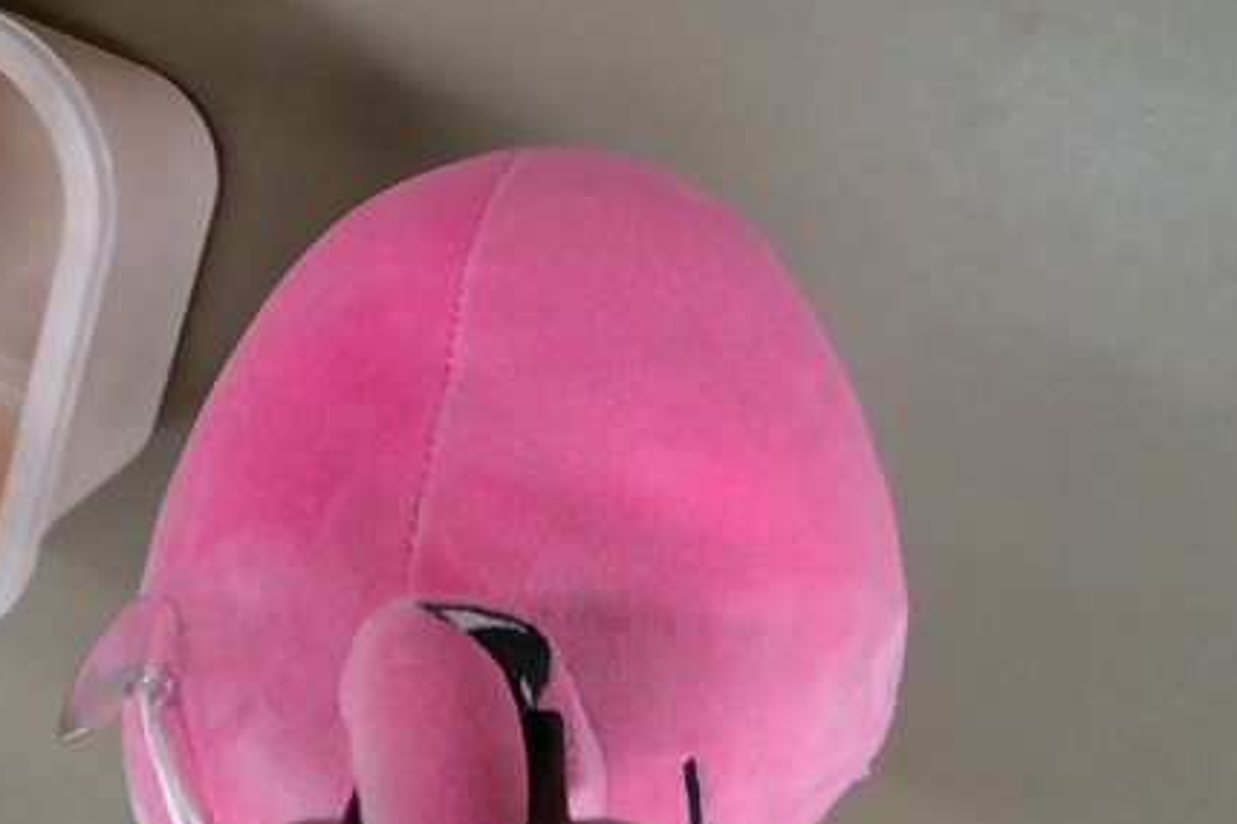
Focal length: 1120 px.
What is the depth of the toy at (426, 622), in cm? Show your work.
Actual size ≈ 13.1 cm
Edges: (134, 806), (836, 364)
Apparent size = √((836 − 134)² + (806 − 364)²) = 830 px
Distance = focal length × actual size / apparent size = 1120 × 13.1 / 830 = 17.7 cm
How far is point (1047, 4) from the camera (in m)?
0.414
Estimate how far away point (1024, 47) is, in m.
0.419
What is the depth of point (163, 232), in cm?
42.7
